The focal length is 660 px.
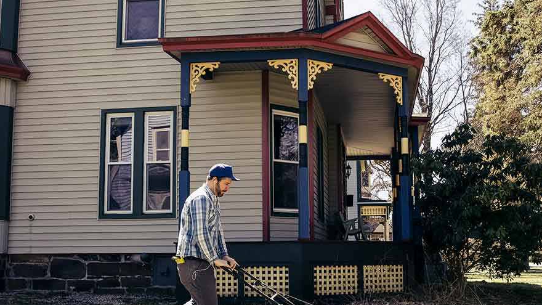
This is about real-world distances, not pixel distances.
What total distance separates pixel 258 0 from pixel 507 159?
5.37 metres

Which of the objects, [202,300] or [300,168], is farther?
[300,168]

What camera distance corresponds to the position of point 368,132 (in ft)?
54.6

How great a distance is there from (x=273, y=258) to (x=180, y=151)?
282cm

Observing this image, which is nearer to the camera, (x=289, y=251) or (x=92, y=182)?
(x=289, y=251)

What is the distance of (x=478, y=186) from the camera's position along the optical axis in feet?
34.3

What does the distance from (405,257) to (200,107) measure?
4.50m

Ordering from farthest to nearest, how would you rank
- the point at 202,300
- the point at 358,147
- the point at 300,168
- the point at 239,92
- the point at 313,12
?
the point at 358,147
the point at 313,12
the point at 239,92
the point at 300,168
the point at 202,300

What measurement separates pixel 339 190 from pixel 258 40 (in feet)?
23.3

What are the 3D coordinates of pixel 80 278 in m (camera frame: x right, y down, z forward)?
(-3.41, 2.27, 12.00)

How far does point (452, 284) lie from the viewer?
33.7 ft

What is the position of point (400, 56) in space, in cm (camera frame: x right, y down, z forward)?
(219, -162, 1098)

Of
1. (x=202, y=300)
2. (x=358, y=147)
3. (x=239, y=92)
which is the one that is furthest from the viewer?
(x=358, y=147)

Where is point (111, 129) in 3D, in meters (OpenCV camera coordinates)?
(-2.93, -0.43, 12.36)

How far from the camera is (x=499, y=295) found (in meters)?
12.2

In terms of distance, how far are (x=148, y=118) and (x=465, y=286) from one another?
20.7 feet

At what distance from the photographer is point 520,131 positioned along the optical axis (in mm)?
17330

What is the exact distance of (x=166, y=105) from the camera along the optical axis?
39.9 ft

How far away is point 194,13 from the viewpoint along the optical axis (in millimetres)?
12543

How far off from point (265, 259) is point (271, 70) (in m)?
3.43

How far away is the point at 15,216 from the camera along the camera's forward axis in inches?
484

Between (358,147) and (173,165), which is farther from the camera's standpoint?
(358,147)

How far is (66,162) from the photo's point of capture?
40.4 feet
